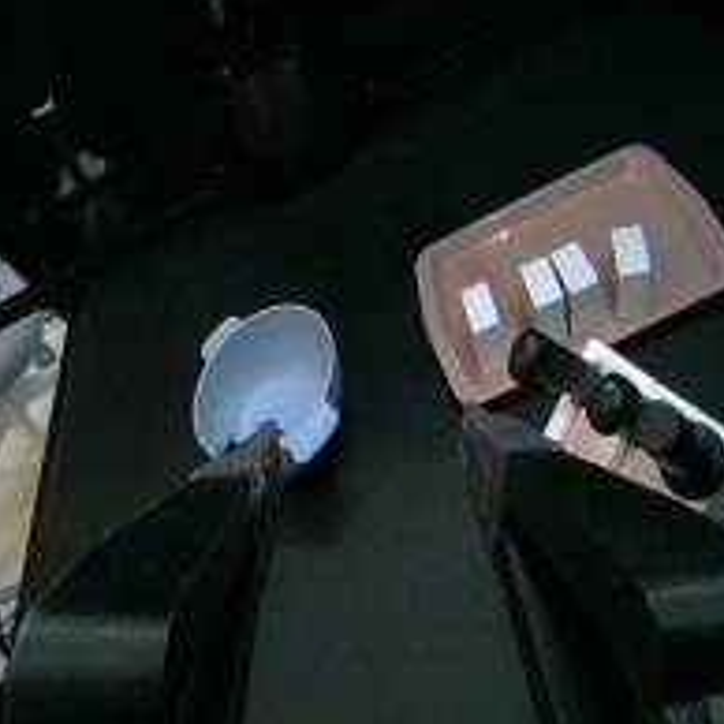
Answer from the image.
In camera coordinates, the round pale bowl at pixel (270, 378) has a depth of 515 mm.
Measured in 3D, the distance from the round pale bowl at pixel (270, 378) to the surface at (322, 602) is 168 mm.
A straight line from the surface at (278, 315) to the surface at (330, 714) would be 250 mm long.
The surface at (722, 647) lies at roughly 71 mm from the camera.
Between the surface at (330, 714) and the surface at (419, 352), the lens is nearest to the surface at (330, 714).
